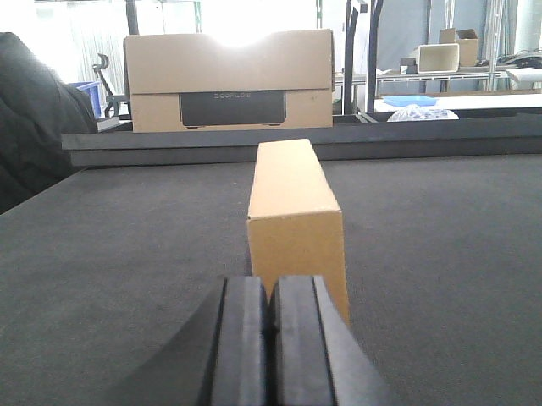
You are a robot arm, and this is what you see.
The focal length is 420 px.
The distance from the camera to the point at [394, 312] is 15.6 in.
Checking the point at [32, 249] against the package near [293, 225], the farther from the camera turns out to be the point at [32, 249].
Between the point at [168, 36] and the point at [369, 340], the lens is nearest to the point at [369, 340].
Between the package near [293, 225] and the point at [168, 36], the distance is 31.8 in.
